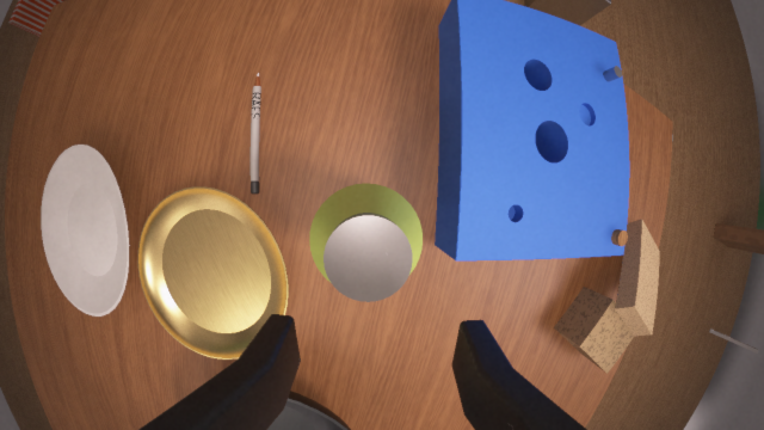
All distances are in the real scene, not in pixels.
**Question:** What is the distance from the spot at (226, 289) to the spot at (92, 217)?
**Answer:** About 6.9 in

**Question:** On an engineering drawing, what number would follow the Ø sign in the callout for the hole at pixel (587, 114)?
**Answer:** About 0.7 in

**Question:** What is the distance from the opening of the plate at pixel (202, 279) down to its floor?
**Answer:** About 0.6 in

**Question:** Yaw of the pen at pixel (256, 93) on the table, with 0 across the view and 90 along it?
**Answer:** About 89 deg

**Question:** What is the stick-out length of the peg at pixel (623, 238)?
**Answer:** About 0.3 in

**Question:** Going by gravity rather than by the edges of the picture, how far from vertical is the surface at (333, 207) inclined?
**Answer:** About 28 deg

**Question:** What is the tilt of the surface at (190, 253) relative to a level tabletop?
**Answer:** About 0 deg

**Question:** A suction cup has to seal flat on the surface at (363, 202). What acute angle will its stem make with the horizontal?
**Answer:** About 28 deg

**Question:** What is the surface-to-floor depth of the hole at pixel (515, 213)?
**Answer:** About 0.4 in

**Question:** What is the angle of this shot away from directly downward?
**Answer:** About 6 deg

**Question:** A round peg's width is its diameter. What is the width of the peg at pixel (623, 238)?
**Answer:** About 0.5 in

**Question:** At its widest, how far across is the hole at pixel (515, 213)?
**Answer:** About 0.5 in

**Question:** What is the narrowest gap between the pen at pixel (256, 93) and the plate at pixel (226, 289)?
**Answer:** About 0.4 in

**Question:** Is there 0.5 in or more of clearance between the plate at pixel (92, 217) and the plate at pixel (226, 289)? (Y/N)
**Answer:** N

